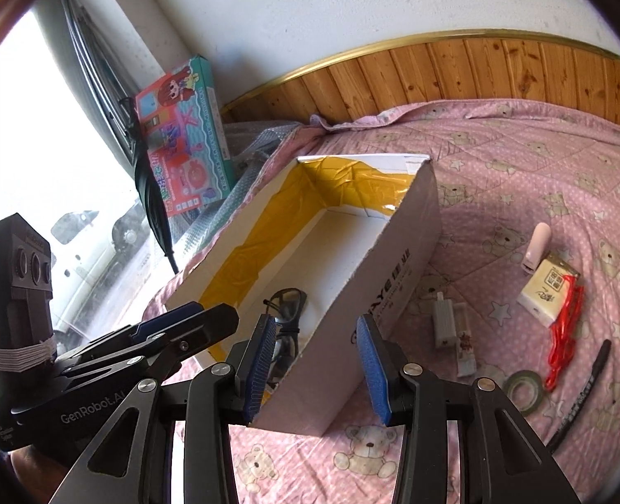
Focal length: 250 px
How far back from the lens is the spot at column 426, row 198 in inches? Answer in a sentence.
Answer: From the viewpoint of this photo, the spot at column 426, row 198 is 9.8 inches away.
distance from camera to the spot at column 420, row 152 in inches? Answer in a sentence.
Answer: The camera depth at the spot at column 420, row 152 is 17.6 inches.
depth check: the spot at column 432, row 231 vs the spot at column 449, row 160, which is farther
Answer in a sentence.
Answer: For the spot at column 432, row 231 versus the spot at column 449, row 160, the deeper object is the spot at column 449, row 160.
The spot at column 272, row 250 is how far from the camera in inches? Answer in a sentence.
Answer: The spot at column 272, row 250 sits 15.9 inches from the camera.
